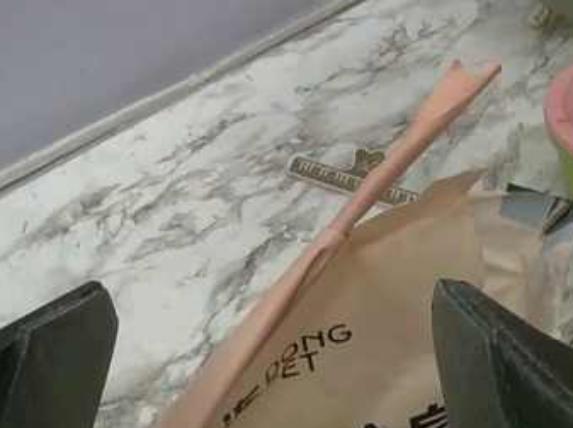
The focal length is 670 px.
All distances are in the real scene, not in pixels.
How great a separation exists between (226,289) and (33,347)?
0.416 meters

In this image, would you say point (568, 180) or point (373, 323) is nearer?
point (373, 323)

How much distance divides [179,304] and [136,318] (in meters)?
0.034

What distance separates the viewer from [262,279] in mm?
519

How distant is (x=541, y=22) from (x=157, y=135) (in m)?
0.414

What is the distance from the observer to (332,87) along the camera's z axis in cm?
67.7

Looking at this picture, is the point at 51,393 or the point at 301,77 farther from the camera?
the point at 301,77

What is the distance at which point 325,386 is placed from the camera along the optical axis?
208 mm

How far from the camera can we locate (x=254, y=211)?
572 mm

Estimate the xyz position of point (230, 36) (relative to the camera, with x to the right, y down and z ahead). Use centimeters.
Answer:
(-6.3, -20.1, 75.6)

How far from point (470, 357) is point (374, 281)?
0.279 ft

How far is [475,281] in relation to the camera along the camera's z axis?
211 mm

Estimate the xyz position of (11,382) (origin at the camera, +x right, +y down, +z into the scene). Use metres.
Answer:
(-0.039, 0.024, 0.096)

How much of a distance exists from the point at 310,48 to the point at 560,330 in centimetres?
42.0

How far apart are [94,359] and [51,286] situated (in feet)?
1.463

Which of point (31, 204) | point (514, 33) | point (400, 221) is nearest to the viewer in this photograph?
point (400, 221)

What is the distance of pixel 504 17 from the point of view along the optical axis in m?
0.711

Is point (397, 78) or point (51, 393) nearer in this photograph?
point (51, 393)

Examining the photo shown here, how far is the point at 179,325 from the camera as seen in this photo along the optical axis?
1.648ft

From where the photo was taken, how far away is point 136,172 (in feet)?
2.086

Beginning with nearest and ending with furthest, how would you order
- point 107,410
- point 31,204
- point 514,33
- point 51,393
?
point 51,393 → point 107,410 → point 31,204 → point 514,33

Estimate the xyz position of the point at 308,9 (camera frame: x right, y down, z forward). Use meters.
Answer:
(0.027, -0.243, 0.790)

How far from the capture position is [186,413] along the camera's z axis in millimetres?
176
